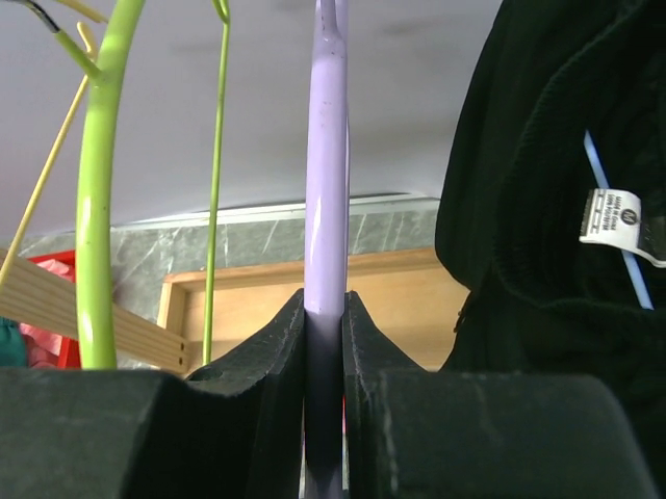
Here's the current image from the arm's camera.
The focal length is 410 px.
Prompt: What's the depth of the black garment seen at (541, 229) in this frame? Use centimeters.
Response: 25.7 cm

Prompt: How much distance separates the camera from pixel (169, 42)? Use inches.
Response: 16.3 in

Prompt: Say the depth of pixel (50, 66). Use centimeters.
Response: 43.1 cm

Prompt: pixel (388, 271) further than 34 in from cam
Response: no

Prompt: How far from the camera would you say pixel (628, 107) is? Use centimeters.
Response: 22.2 cm

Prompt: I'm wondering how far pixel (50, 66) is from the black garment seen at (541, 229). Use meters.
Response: 0.505 m

